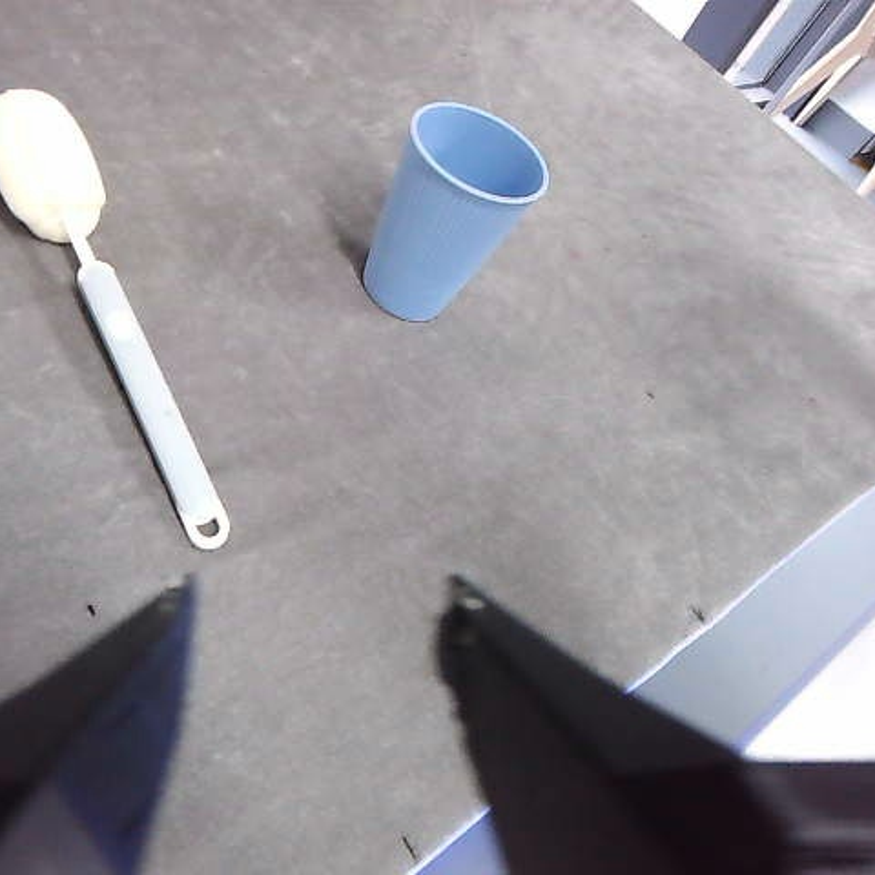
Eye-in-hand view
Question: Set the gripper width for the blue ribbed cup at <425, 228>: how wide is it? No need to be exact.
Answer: The breadth of the blue ribbed cup at <425, 228> is about 7cm.

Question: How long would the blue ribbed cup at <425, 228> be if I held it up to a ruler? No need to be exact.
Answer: The actual length of the blue ribbed cup at <425, 228> is close to 12cm.

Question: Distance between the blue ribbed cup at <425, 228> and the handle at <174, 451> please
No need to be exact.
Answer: The actual distance between the blue ribbed cup at <425, 228> and the handle at <174, 451> is close to 19cm.

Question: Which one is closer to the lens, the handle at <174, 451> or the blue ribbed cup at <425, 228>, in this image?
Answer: The handle at <174, 451> and the blue ribbed cup at <425, 228> differ in depth, and the closer of them is the handle.

